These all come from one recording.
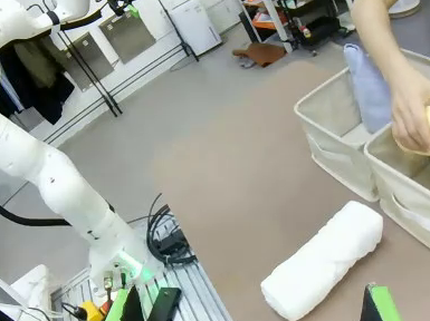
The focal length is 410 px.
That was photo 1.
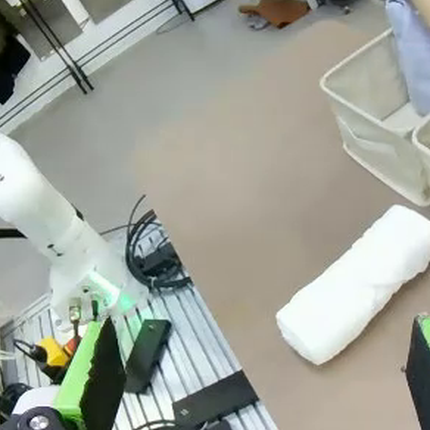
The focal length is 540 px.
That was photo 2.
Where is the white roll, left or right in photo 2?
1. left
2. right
2
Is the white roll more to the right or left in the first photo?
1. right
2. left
1
